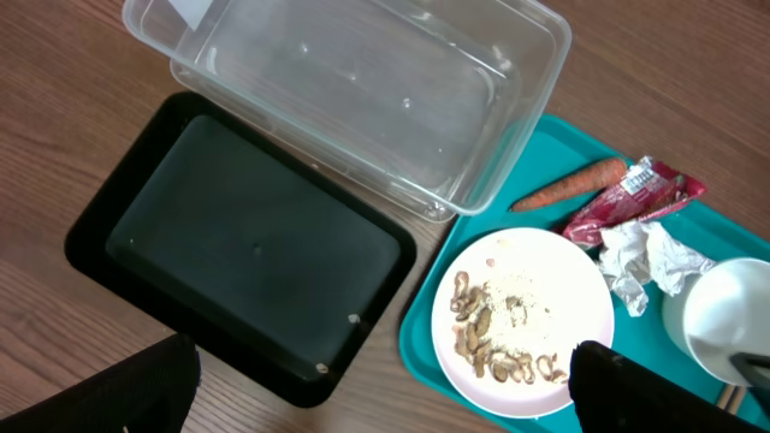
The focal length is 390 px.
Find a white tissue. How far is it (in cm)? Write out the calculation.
Pixel: (643, 257)
Endpoints: (609, 285), (671, 237)
Size in the image = sqrt((671 - 609)^2 + (285 - 237)^2) = 78 px
True size ≈ 7.2 cm
Distance from the camera = focal length * true size / size in the image = 390 * 7.2 / 78 = 36.0 cm
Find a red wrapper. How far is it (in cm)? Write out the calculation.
Pixel: (653, 191)
Endpoints: (577, 244), (678, 172)
Size in the image = sqrt((678 - 577)^2 + (244 - 172)^2) = 124 px
True size ≈ 12.3 cm
Distance from the camera = focal length * true size / size in the image = 390 * 12.3 / 124 = 38.7 cm
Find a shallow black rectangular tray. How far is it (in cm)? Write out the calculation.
Pixel: (218, 233)
Endpoints: (117, 168), (369, 330)
Size in the image = sqrt((369 - 117)^2 + (330 - 168)^2) = 300 px
True size ≈ 27.8 cm
Distance from the camera = focal length * true size / size in the image = 390 * 27.8 / 300 = 36.1 cm
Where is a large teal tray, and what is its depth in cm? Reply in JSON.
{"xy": [562, 149], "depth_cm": 41.8}
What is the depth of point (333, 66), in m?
0.400
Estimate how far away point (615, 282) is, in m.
0.390
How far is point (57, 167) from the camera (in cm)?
37.0
